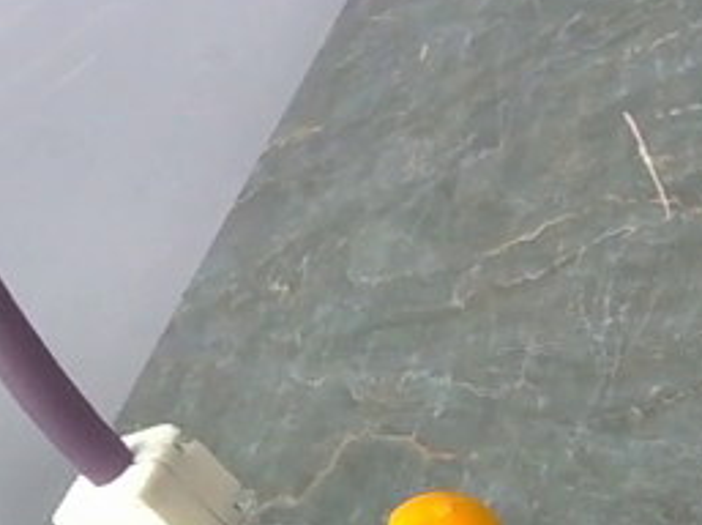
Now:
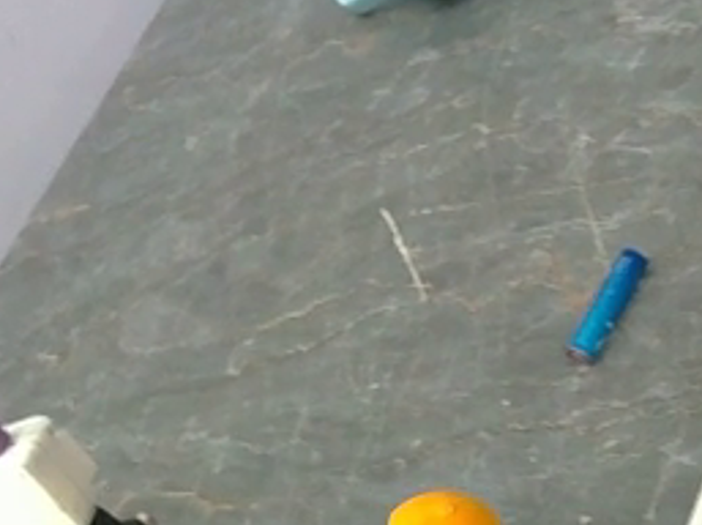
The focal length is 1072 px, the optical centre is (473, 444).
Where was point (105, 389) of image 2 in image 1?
[331, 322]
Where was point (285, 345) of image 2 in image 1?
[513, 274]
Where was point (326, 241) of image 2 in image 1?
[561, 153]
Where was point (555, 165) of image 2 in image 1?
out of view
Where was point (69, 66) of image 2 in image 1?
out of view
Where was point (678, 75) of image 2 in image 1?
out of view
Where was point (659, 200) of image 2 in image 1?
out of view
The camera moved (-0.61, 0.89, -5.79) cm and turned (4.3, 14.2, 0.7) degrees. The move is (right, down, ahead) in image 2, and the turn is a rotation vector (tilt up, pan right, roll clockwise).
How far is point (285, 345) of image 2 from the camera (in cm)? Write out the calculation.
Same point in image 1: (513, 274)
Lens distortion: small
With the camera's turn undone = (513, 274) rotated by (-4.3, -14.2, -0.7) degrees = (243, 354)
Parallax in x = 243 - 285 = -42 px
Pixels from centre = 243 - 473 = -230 px
Depth = (focal length * move right - pixels from centre * move ahead) / parallax = (1072 * (-0.61) - (-230) * (-5.79)) / (-42) = (-653.92 - 1331.7) / (-42) = -1985.62 / (-42) = 47.3 cm
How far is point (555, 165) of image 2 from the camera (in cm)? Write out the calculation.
Same point in image 1: out of view, so can't triangulate
Depth by eye ~ 42.9 cm
